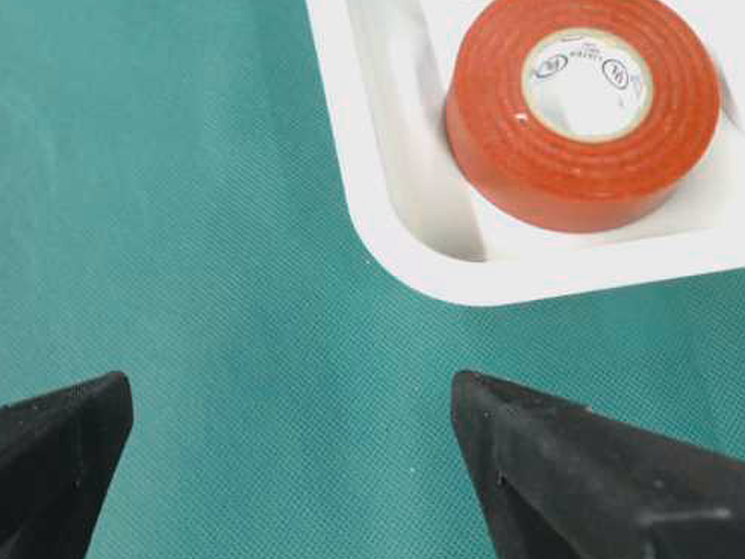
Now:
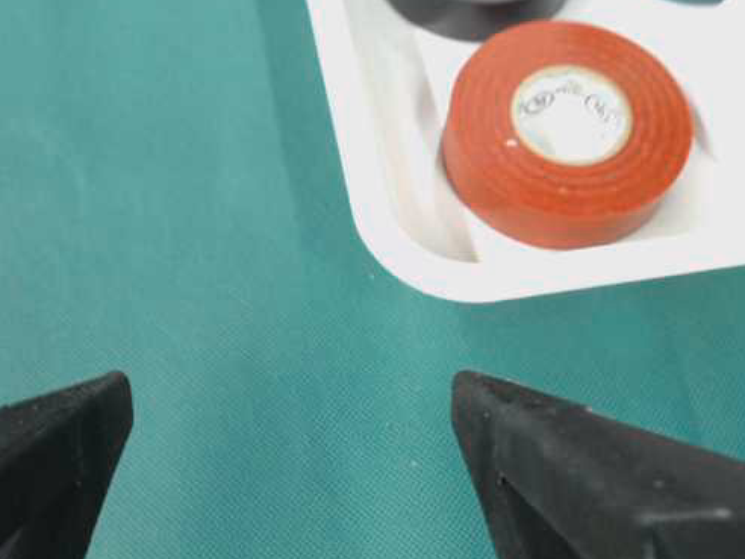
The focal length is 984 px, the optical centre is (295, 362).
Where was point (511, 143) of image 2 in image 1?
[520, 116]
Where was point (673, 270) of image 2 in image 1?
[696, 269]
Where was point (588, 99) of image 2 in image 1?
[605, 64]
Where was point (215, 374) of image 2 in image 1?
[199, 372]
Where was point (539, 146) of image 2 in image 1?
[551, 119]
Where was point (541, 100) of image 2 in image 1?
[553, 64]
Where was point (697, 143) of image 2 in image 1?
[725, 116]
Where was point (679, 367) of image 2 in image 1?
[696, 363]
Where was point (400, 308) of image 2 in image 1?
[398, 298]
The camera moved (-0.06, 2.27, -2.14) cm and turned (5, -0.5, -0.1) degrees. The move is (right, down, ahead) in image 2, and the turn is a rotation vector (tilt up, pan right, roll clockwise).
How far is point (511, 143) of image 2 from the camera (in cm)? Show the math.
Match in image 1: (520, 116)
Lens distortion: small
Corrected for the turn = (520, 116) rotated by (-5, 0.5, 0.1) degrees = (525, 206)
Shift in y = 206 - 143 = 63 px
Pixels from centre = 206 - 362 = -156 px
Depth = (focal length * move down - pixels from centre * move ahead) / shift = (984 * 2.27 - (-156) * (-2.14)) / 63 = (2233.68 - 333.84) / 63 = 1899.84 / 63 = 30.2 cm
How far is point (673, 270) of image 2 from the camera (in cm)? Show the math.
Match in image 1: (696, 269)
Lens distortion: small
Corrected for the turn = (696, 269) rotated by (-5, 0.5, 0.1) degrees = (704, 356)
Shift in y = 356 - 270 = 86 px
Pixels from centre = 356 - 362 = -6 px
Depth = (focal length * move down - pixels from centre * move ahead) / shift = (984 * 2.27 - (-6) * (-2.14)) / 86 = (2233.68 - 12.84) / 86 = 2220.84 / 86 = 25.8 cm
